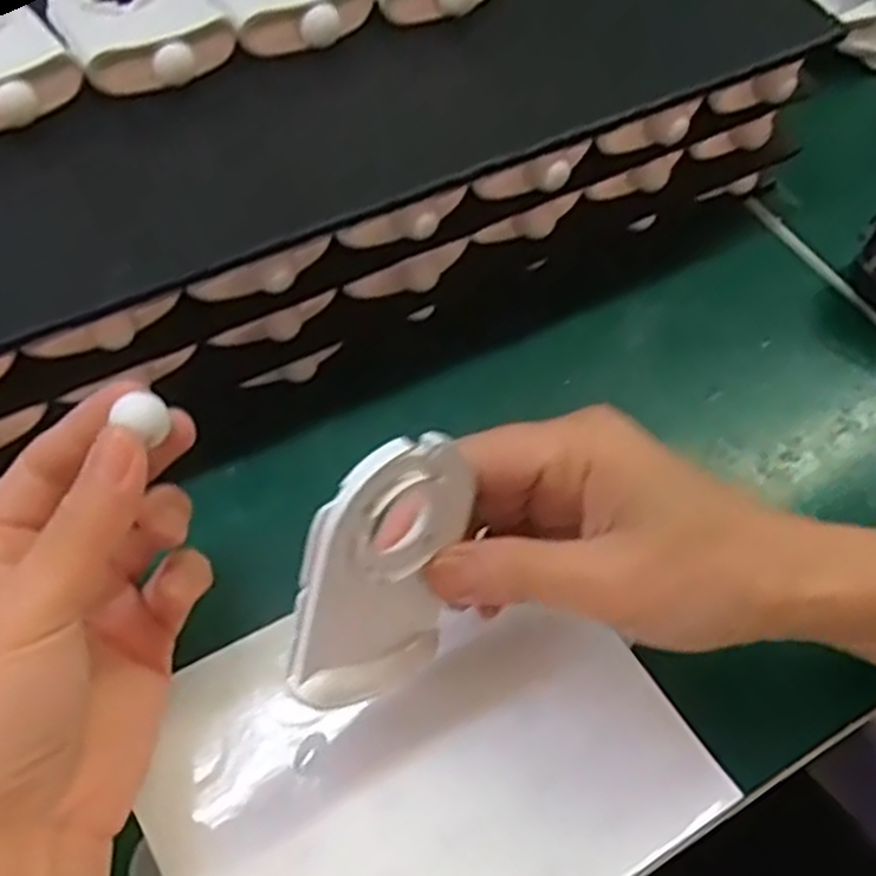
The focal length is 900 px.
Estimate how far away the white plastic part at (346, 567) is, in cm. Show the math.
Opposite edges: (408, 437), (337, 709)
Physical size ≈ 8.1 cm
Size in pixels = √((408 − 337)² + (709 − 437)²) = 281 px
Depth = focal length × physical size ÷ size in pixels = 900 × 8.1 ÷ 281 = 25.9 cm
